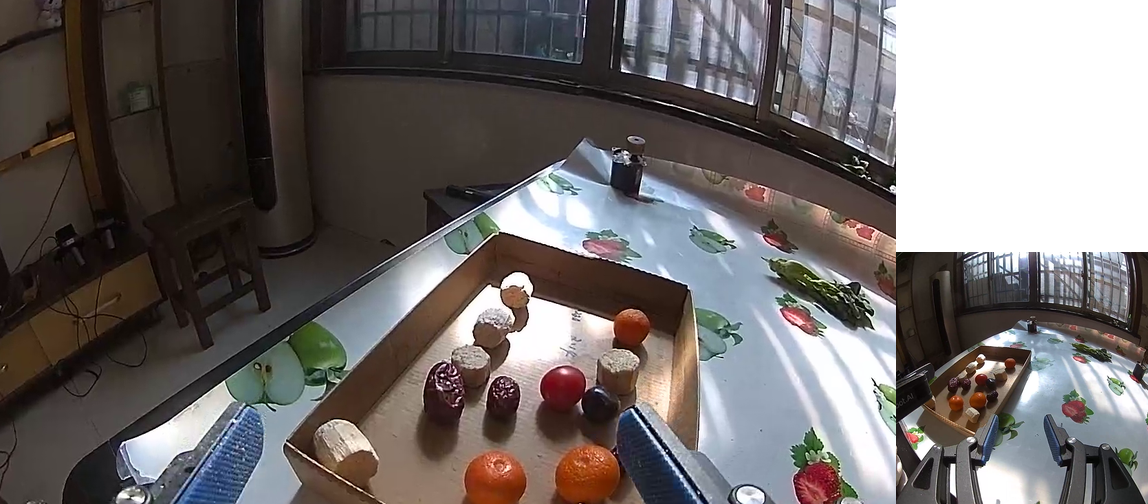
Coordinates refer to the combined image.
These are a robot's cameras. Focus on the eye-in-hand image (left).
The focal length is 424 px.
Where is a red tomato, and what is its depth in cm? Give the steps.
Pixel: (561, 387)
Opposite edges: (551, 411), (573, 365)
Apparent size = sqrt((573 - 551)^2 + (411 - 365)^2) = 51 px
Real size ≈ 3.3 cm
Depth = focal length * real size / apparent size = 424 * 3.3 / 51 = 27.4 cm
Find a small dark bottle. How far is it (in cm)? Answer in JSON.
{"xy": [628, 169], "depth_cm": 64.7}
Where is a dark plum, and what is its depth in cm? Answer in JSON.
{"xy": [599, 403], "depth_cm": 25.1}
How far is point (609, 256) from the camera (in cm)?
46.5
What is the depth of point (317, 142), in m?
1.982
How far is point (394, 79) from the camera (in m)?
1.597
